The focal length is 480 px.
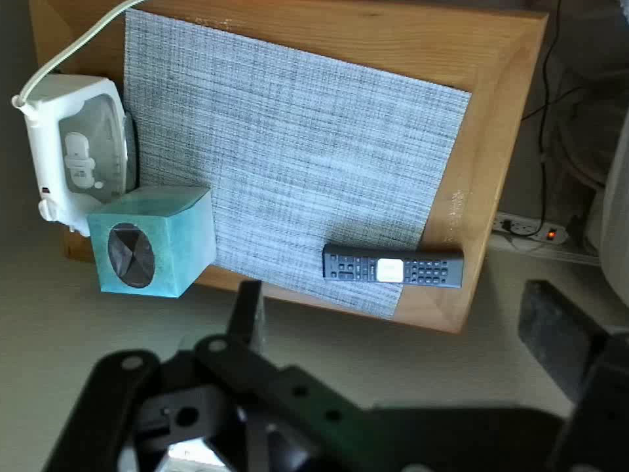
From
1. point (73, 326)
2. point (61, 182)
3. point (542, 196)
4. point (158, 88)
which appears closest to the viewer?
point (61, 182)

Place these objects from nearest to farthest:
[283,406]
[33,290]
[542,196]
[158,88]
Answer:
1. [283,406]
2. [158,88]
3. [33,290]
4. [542,196]

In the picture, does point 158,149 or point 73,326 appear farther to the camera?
point 73,326

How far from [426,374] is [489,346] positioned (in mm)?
157

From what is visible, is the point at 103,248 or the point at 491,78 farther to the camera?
the point at 103,248

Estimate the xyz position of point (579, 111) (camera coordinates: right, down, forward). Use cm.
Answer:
(58.5, -27.6, 107.9)

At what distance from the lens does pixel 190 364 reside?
113mm

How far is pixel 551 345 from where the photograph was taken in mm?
142

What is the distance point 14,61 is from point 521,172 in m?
1.114

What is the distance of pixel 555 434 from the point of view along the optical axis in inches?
3.49

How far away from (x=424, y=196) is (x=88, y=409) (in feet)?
1.894

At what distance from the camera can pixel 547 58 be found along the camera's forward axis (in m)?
1.072

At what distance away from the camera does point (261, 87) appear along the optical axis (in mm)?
623

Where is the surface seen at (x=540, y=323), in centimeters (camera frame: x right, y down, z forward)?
(6.9, 2.7, 14.8)

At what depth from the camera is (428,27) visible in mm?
557

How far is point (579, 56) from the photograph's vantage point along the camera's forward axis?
105.2 centimetres

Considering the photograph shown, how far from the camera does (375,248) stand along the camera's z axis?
0.672 meters

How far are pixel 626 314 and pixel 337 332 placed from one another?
0.622 metres

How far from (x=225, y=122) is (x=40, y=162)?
236 mm

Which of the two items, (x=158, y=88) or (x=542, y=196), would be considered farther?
(x=542, y=196)

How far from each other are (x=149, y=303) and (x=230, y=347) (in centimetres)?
75.0

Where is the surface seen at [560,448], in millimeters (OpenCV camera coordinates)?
(38, 33, 76)

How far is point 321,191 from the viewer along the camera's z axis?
66.0 centimetres
